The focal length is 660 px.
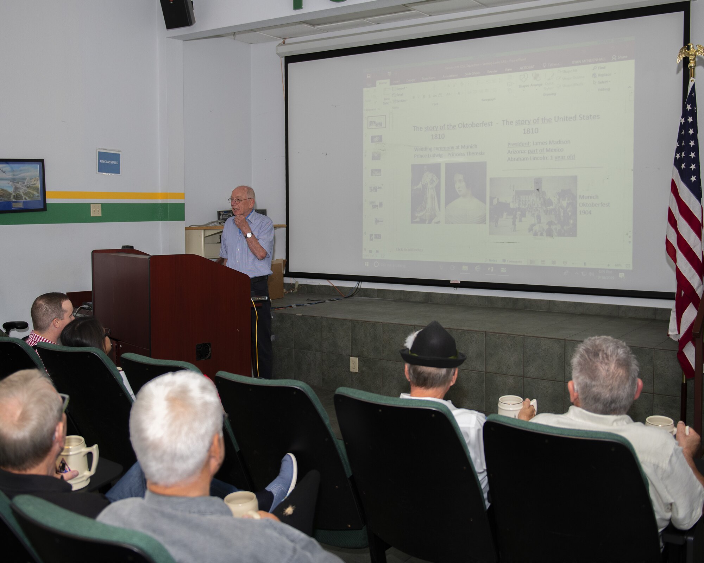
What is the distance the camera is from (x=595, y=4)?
4887mm

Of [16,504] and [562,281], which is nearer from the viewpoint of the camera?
[16,504]

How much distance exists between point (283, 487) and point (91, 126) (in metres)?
4.31

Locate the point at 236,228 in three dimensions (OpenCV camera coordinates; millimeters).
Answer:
(-909, -415, 5191)

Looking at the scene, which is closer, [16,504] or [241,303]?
[16,504]

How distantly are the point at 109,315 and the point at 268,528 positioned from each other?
3232mm

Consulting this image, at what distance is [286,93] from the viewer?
6.62 metres

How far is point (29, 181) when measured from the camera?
192 inches

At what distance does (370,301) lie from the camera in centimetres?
620

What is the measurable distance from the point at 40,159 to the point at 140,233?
3.67 feet

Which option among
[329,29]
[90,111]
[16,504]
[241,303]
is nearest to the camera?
[16,504]

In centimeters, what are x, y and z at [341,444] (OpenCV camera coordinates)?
(-3, 53, 217)

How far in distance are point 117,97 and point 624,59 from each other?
13.3ft

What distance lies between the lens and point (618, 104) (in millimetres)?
4992

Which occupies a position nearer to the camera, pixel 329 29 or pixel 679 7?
pixel 679 7

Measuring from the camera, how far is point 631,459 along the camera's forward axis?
1.59 meters

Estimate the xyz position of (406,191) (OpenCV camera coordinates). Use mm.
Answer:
(495, -813, 5988)

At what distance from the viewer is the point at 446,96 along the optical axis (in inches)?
225

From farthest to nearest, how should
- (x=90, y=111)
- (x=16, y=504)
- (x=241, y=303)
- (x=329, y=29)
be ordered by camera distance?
1. (x=329, y=29)
2. (x=90, y=111)
3. (x=241, y=303)
4. (x=16, y=504)

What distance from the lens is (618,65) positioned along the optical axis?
4.96 meters

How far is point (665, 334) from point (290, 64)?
4281 mm

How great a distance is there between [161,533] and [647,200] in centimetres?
466

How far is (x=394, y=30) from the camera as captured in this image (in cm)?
581
